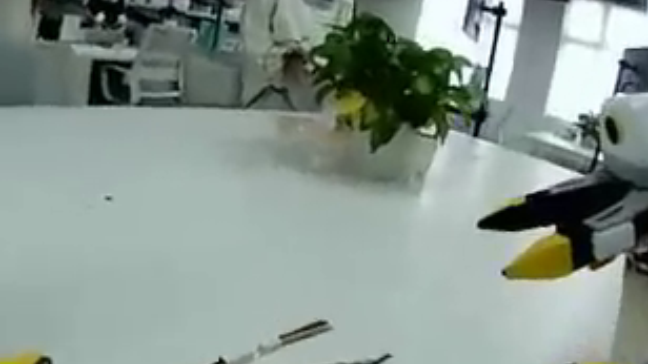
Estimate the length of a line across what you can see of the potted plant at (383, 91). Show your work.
Actual size ≈ 32.6 cm
Edge pixels: (324, 40), (441, 140)
Size in the image = √((441 − 324)² + (140 − 40)²) = 154 px
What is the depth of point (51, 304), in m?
0.31
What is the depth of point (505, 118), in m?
4.91
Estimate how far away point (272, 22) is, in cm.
168.8
